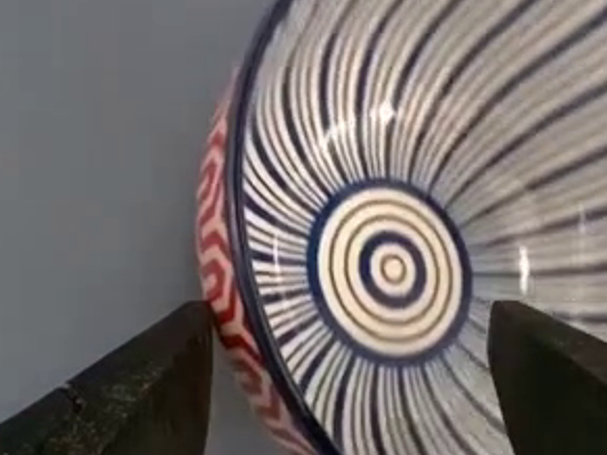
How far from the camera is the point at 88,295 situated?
0.150 metres

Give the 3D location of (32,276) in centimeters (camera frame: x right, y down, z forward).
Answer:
(-5.9, 1.1, 14.5)

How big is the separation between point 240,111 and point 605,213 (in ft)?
0.336

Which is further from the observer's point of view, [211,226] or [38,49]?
[38,49]

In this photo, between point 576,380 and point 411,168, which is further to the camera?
point 411,168

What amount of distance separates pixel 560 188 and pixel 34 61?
0.131 metres

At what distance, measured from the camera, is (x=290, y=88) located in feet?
0.485

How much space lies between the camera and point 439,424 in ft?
0.515

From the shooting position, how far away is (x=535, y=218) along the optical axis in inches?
6.84

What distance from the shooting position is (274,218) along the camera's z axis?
15.0cm

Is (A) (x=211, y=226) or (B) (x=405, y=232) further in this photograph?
(B) (x=405, y=232)

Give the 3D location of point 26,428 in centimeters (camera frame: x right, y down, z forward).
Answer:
(-2.7, 1.9, 6.5)

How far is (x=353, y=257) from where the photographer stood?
0.161 meters

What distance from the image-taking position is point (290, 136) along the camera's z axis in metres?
0.151

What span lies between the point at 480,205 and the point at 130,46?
97 mm

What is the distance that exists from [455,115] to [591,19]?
3.9 cm

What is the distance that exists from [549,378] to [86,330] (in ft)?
0.330

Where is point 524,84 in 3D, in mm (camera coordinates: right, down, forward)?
(55, -35, 168)

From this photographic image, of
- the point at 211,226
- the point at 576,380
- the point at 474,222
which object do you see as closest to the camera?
the point at 576,380

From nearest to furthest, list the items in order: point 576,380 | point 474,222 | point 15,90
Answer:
1. point 576,380
2. point 15,90
3. point 474,222

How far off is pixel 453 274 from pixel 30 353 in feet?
0.333

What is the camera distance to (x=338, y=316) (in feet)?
0.514

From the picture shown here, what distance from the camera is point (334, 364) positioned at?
15.3cm
